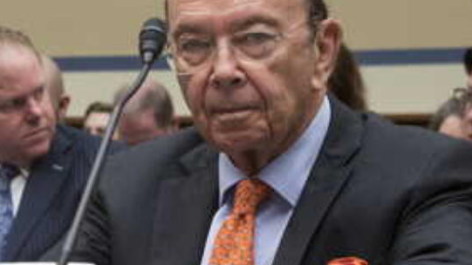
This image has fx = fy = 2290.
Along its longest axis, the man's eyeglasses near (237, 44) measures 0.14 meters.
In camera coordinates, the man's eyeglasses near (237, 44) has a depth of 2.36 meters.
